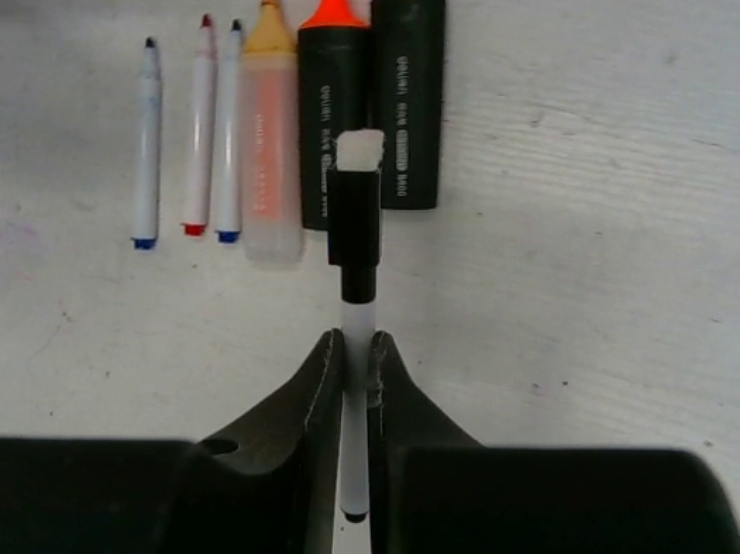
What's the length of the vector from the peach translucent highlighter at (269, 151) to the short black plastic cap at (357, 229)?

9.7 centimetres

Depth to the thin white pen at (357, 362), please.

14.6 centimetres

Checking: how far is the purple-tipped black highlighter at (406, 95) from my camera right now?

19.3 centimetres

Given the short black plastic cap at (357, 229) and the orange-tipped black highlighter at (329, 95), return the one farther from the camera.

the orange-tipped black highlighter

